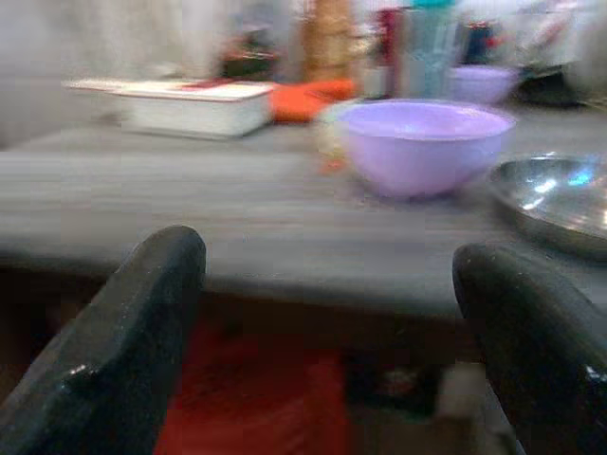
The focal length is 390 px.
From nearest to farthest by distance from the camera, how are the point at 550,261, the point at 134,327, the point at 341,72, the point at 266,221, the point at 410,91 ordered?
the point at 134,327 < the point at 550,261 < the point at 266,221 < the point at 410,91 < the point at 341,72

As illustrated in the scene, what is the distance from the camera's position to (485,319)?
0.085 m

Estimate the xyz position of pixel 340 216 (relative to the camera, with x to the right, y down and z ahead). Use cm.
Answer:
(2.5, -0.9, 28.7)

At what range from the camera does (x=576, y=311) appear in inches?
2.54

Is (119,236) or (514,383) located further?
(119,236)

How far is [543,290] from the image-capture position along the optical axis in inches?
2.77

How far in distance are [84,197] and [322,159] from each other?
219 millimetres

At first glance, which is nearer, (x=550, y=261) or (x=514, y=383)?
(x=514, y=383)

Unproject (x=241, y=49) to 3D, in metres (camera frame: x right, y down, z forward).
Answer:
(-0.122, -0.332, 0.707)

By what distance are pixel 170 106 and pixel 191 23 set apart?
46.8 cm

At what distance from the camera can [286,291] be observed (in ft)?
0.780

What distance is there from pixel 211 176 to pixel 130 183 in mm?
72

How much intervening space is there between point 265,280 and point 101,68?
889mm

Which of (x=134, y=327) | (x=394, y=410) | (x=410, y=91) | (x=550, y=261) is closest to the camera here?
(x=134, y=327)

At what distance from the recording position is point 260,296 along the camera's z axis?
24.1 cm

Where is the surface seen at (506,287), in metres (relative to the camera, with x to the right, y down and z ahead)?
(0.040, 0.012, 0.077)

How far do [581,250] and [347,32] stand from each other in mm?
637

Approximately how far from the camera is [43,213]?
0.291 meters

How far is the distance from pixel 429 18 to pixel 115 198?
38.8 centimetres

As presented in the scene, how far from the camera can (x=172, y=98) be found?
1.681 ft

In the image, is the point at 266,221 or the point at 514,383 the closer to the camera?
the point at 514,383

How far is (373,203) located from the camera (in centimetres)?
30.5

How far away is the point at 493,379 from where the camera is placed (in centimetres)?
8.1
